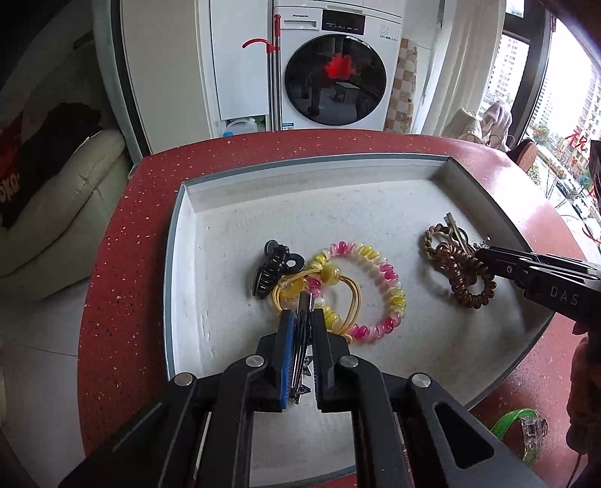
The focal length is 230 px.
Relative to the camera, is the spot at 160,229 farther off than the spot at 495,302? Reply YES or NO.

YES

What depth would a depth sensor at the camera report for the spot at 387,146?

The depth is 28.6 cm.

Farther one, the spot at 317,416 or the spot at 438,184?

The spot at 438,184.

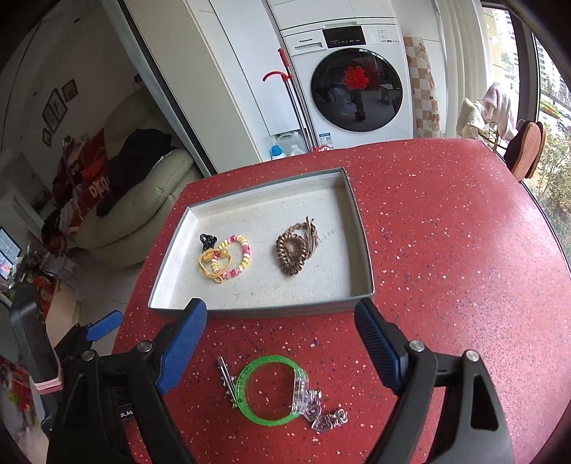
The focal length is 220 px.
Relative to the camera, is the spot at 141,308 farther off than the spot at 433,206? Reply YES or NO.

YES

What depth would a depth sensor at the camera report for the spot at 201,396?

The depth is 19.5 cm.

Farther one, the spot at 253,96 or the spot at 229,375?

The spot at 253,96.

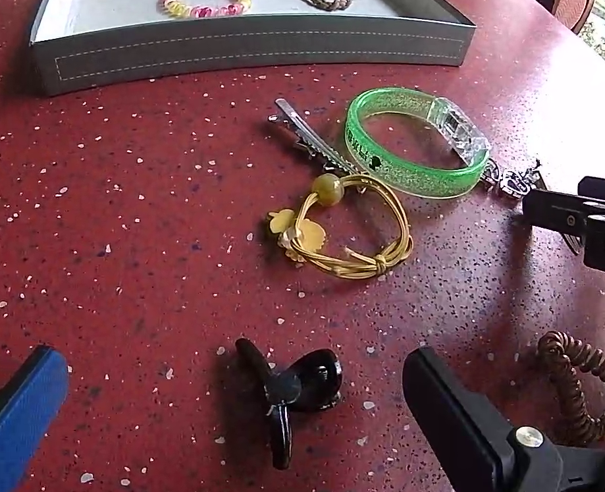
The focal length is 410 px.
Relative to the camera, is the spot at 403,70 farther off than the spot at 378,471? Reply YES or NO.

YES

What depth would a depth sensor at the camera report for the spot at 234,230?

The depth is 15.8 cm.

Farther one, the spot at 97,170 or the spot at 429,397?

The spot at 97,170.

